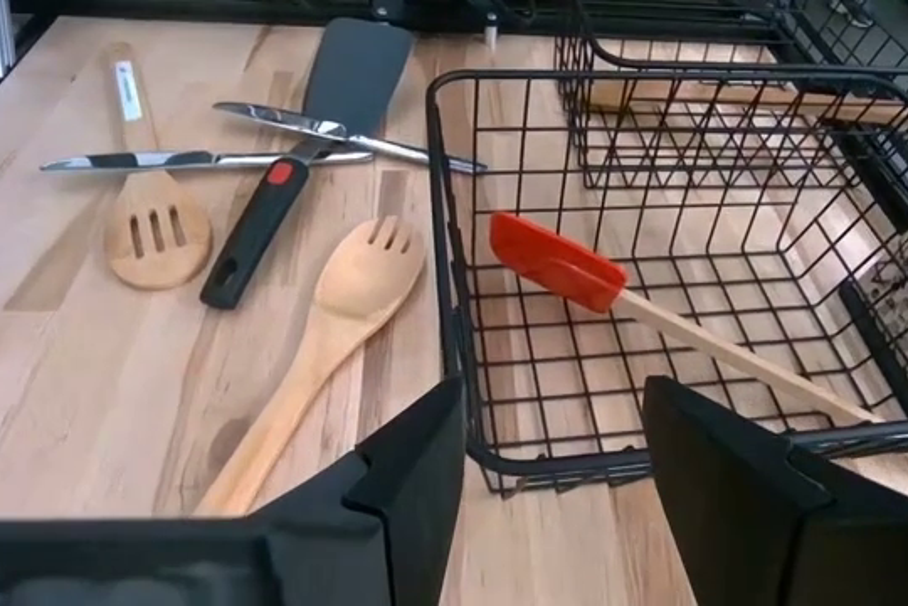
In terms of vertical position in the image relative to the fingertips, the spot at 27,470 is further down.
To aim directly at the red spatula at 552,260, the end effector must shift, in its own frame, down.
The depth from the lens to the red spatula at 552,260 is 12.2 inches.
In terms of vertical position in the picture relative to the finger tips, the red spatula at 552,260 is further up.
